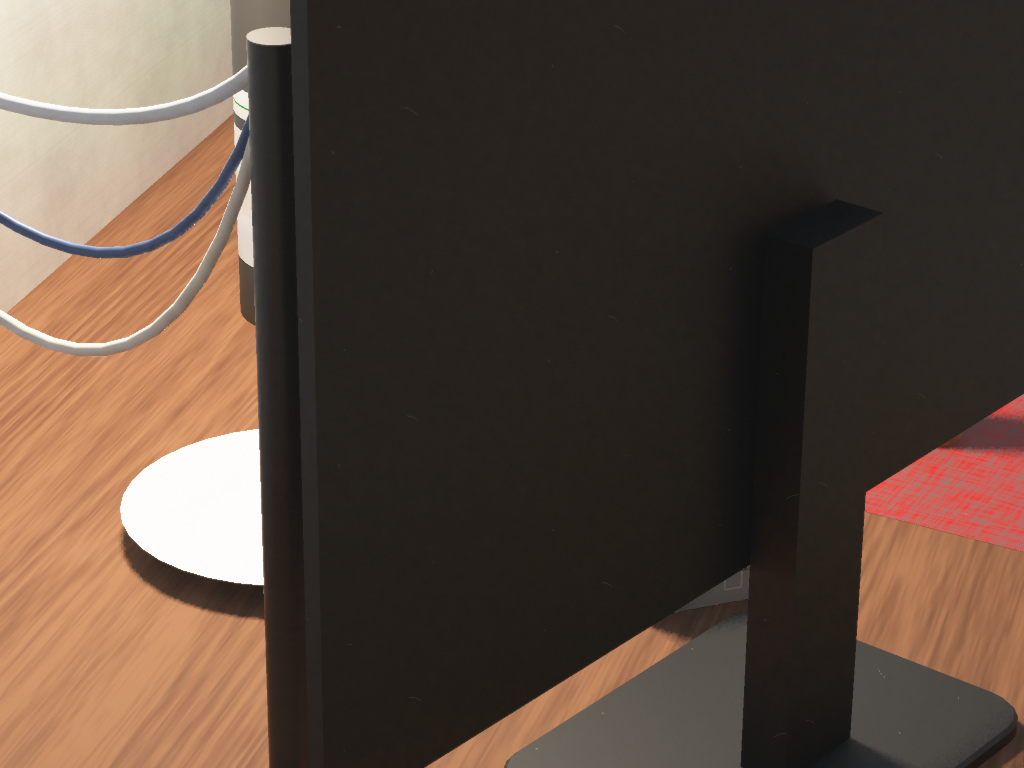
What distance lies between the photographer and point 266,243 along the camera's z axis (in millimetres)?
1241

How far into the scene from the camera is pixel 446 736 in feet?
4.022

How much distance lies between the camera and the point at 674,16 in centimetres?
121.0

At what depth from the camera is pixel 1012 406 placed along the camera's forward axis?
1.804m

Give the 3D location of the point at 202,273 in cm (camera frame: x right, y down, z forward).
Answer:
(-13.1, -4.7, 127.8)

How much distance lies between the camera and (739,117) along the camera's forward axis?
4.159 ft

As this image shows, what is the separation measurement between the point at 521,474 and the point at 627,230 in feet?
0.355

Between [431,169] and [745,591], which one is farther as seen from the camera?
[745,591]

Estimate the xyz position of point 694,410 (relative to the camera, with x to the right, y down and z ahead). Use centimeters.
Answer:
(7.9, 1.1, 130.4)

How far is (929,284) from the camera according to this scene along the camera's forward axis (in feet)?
4.713

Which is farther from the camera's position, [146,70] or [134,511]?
[146,70]

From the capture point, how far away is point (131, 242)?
2027 millimetres

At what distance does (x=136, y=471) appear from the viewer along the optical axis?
1.718m

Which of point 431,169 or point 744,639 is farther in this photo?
point 744,639

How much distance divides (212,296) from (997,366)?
615 mm

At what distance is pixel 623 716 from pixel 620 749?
30 mm

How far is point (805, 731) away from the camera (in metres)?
1.408

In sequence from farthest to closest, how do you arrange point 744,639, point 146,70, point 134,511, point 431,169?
1. point 146,70
2. point 134,511
3. point 744,639
4. point 431,169

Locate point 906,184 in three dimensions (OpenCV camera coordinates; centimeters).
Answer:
(18.2, -9.2, 139.3)

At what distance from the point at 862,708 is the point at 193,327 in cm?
60.1

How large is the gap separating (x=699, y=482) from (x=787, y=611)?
0.284 feet

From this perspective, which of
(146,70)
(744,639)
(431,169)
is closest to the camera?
(431,169)

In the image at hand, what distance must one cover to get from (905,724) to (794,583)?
5.34 inches
